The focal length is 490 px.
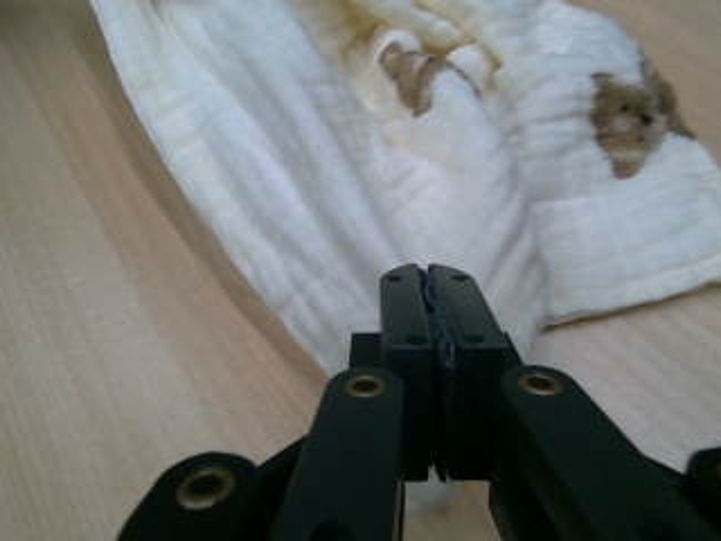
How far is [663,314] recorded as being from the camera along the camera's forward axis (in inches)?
5.39

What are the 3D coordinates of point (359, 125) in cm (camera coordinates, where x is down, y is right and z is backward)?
(-5.0, 0.0, -16.8)

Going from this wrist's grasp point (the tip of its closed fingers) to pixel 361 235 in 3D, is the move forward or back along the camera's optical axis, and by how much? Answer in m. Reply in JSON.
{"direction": "forward", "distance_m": 0.022}

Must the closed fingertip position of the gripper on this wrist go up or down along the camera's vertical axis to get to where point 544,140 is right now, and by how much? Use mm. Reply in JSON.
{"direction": "up", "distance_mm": 49}

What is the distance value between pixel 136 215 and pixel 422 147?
0.339ft

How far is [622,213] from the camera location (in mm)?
154

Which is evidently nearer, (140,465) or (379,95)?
(140,465)

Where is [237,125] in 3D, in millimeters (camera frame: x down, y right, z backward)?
(-47, -39, -160)

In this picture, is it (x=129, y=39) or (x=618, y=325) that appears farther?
(x=129, y=39)

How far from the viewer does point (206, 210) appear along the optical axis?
15.0 centimetres

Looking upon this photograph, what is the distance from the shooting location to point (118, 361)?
0.150 m

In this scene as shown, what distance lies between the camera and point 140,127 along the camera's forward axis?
0.198 meters

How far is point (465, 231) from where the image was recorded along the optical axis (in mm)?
141

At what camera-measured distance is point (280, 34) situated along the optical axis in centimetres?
16.9

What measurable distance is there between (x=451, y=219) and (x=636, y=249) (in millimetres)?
58

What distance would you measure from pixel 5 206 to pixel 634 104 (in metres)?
0.228

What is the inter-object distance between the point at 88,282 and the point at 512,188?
5.49 inches

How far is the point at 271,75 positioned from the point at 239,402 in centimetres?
10.4

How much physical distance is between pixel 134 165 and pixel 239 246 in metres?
0.077

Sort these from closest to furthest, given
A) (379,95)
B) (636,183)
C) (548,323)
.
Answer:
(548,323) < (636,183) < (379,95)

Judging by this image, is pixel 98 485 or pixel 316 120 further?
pixel 316 120

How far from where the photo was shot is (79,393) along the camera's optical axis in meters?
0.147

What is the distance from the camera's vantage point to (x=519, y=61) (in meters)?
0.168

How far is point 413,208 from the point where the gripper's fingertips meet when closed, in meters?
0.049

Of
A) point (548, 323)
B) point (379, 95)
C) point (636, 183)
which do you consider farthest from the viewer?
point (379, 95)

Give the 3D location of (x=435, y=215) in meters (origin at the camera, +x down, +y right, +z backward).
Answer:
(-0.017, 0.023, -0.149)

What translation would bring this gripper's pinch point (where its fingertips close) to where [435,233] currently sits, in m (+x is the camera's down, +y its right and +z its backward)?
(-0.017, 0.009, -0.033)
